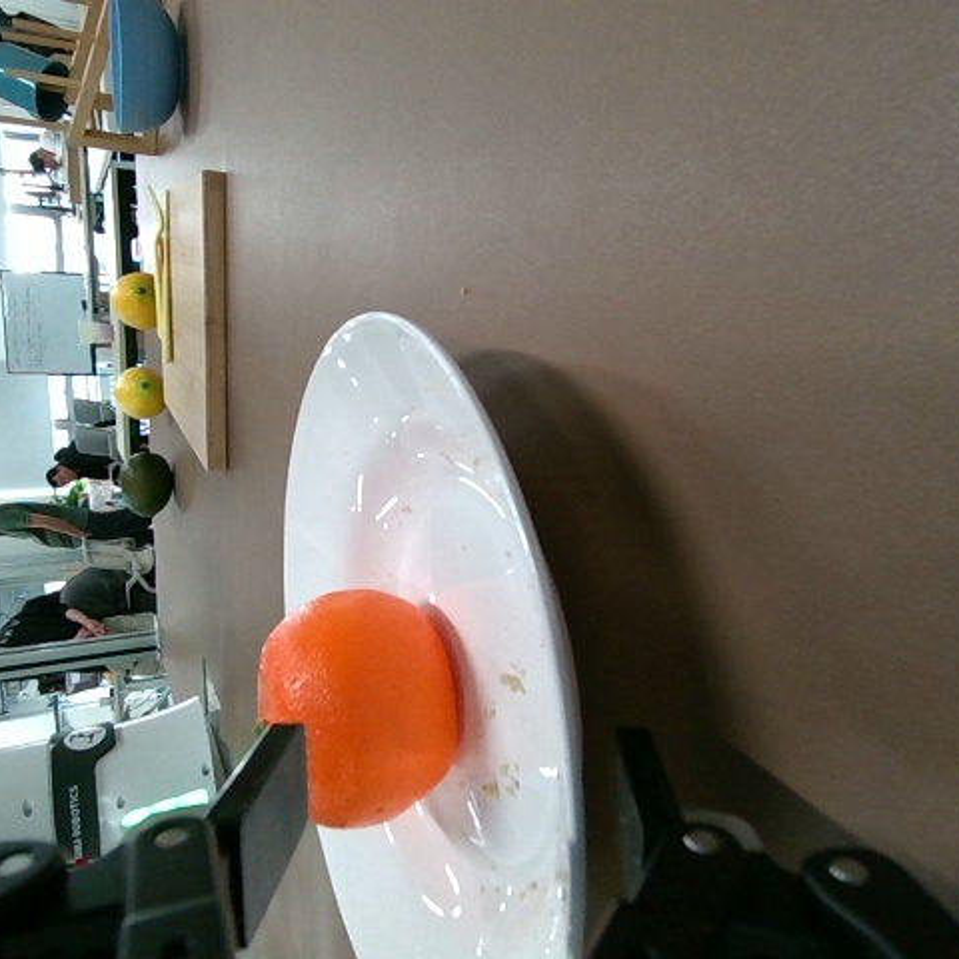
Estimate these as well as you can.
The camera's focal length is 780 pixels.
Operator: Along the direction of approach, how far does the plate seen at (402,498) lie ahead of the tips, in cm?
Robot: 11.4
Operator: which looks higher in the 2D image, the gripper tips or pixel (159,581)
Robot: pixel (159,581)
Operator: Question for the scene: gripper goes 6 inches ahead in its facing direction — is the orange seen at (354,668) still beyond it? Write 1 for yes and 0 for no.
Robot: 0
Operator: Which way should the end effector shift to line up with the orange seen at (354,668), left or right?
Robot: left
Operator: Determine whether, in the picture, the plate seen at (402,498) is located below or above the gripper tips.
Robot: above
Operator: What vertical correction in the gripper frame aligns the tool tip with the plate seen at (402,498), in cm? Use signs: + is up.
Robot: 4.1
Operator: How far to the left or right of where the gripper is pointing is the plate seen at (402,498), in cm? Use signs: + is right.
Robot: -2.7
